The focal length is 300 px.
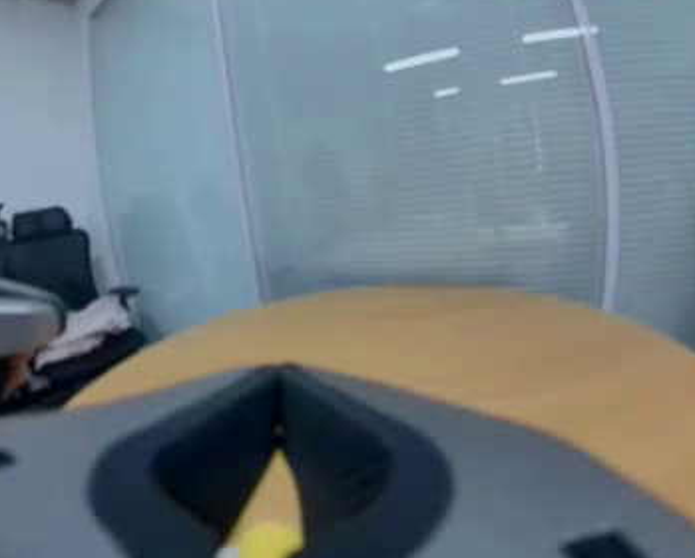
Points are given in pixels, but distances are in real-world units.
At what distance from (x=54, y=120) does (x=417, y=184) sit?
1.944m

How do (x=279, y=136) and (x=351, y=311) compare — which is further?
(x=279, y=136)

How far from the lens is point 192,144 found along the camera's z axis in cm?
98.1

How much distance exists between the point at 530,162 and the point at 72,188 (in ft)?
6.886

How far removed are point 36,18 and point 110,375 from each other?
2.166 m

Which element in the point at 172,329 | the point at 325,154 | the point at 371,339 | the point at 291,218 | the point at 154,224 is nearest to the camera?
the point at 371,339

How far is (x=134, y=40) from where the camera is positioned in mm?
896

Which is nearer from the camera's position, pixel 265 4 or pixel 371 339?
pixel 371 339

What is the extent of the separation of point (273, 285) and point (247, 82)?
717 millimetres

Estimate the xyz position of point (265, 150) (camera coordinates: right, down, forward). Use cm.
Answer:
(-25.5, -41.4, 88.0)

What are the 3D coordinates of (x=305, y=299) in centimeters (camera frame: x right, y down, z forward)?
(-11.2, 5.9, 82.0)

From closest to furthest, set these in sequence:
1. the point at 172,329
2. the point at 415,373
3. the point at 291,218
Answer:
the point at 415,373
the point at 291,218
the point at 172,329

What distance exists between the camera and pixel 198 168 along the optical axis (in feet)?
3.302

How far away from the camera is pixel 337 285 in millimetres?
948

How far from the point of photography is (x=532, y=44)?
1.798 feet

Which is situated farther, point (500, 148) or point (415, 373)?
point (500, 148)

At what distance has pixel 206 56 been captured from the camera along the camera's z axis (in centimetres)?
83.0

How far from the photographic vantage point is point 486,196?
716 mm

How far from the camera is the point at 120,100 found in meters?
1.044

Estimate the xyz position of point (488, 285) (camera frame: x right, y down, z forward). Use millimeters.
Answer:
(366, 25, 779)

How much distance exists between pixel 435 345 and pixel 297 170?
0.631 m

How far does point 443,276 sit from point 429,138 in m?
0.359

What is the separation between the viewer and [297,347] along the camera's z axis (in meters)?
0.571
